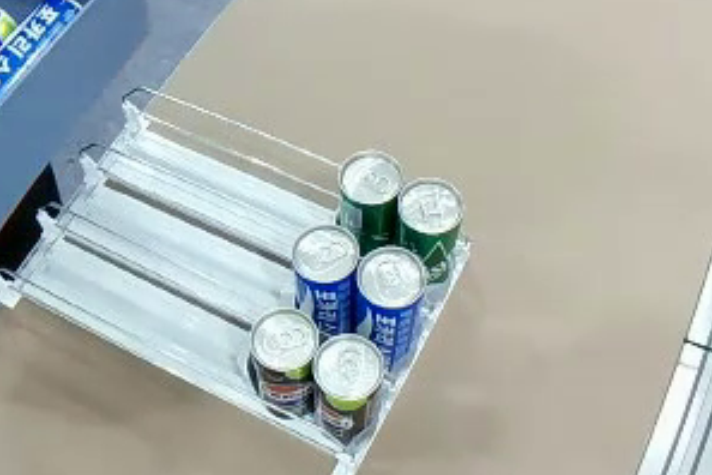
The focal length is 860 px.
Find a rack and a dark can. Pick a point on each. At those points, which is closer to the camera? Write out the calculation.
Rack: at (164, 255), depth ≈ 81.7 cm
Dark can: at (348, 363), depth ≈ 62.3 cm
Compare the depths: 62.3 < 81.7
Closer to the camera: dark can
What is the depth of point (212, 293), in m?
0.793
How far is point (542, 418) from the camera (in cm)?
71.9
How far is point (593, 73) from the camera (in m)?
0.881
